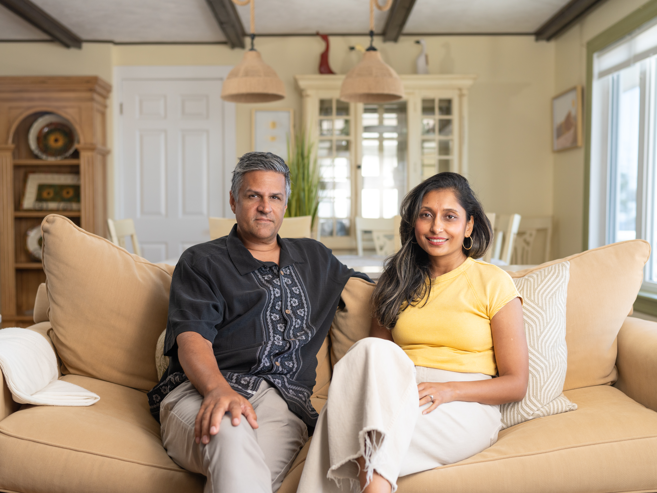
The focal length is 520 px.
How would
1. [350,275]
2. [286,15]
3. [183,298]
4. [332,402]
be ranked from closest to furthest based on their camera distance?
[332,402] → [183,298] → [350,275] → [286,15]

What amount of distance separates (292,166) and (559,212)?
259 centimetres

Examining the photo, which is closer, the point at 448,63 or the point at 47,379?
the point at 47,379

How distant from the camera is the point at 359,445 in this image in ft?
3.59

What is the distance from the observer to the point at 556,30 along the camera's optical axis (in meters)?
4.32

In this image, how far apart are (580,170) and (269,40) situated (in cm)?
287

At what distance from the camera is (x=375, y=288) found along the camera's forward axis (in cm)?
158

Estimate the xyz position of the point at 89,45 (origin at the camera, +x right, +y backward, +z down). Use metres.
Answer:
(-2.13, -4.67, -1.80)

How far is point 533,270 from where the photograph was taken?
1628mm

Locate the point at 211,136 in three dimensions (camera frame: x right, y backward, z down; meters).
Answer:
(-1.07, -4.80, -1.00)

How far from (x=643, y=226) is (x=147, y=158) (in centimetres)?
401

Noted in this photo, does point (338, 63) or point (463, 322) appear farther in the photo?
point (338, 63)

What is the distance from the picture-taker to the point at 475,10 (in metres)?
4.07

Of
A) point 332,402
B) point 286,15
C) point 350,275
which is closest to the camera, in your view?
point 332,402

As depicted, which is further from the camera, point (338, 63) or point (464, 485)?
point (338, 63)

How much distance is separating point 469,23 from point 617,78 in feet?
4.25

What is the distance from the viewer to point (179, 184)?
484cm

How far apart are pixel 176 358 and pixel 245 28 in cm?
373

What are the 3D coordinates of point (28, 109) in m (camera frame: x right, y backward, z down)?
(-2.51, -4.39, -1.15)

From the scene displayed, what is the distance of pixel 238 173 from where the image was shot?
1539mm

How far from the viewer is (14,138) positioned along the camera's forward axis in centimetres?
462

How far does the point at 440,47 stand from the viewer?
4.66 m

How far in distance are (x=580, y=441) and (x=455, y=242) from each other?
57 cm
